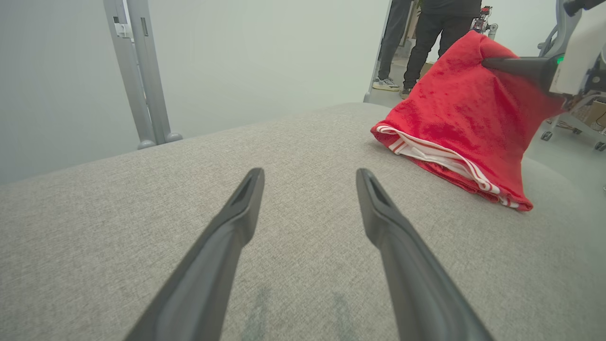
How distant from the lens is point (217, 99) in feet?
2.123

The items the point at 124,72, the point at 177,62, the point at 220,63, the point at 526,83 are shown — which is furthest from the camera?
the point at 220,63

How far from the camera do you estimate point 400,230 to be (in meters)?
0.073

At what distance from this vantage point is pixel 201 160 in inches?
10.37

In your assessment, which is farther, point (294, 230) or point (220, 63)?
point (220, 63)

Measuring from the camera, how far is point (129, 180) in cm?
22.3

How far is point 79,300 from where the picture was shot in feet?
0.402

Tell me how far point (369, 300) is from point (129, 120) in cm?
59.9

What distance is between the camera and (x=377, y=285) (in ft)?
0.506

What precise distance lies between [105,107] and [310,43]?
2.081ft

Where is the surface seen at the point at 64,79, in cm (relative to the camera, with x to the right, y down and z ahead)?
(-44.9, -15.3, 40.2)

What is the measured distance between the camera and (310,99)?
3.045 feet

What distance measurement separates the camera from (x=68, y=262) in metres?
0.140

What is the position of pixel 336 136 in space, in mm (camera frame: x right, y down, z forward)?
(49, -39, 357)

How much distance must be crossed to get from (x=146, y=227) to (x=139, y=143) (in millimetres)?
477

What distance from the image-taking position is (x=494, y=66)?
28.6 centimetres

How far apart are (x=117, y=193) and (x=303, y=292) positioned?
0.187 m

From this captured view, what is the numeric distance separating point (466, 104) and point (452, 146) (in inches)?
2.33

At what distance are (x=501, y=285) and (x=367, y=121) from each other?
0.319m

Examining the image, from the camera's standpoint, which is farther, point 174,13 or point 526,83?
point 174,13

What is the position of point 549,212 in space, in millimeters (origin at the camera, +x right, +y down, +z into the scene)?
(294, 62, 263)

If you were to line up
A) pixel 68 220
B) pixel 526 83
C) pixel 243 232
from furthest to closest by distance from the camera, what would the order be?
1. pixel 526 83
2. pixel 68 220
3. pixel 243 232

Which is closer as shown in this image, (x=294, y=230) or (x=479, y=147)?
(x=294, y=230)
